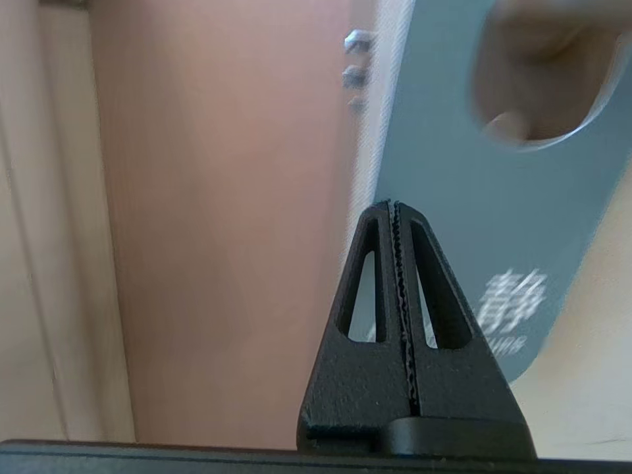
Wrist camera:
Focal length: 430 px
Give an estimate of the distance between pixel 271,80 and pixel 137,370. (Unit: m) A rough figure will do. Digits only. 0.44
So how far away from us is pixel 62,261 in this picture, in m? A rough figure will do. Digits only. 0.43
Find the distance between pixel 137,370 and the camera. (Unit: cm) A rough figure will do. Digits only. 58
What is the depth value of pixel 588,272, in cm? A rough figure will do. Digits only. 18
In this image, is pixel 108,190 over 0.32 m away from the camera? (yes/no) Yes.
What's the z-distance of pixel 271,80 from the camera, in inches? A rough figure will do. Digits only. 13
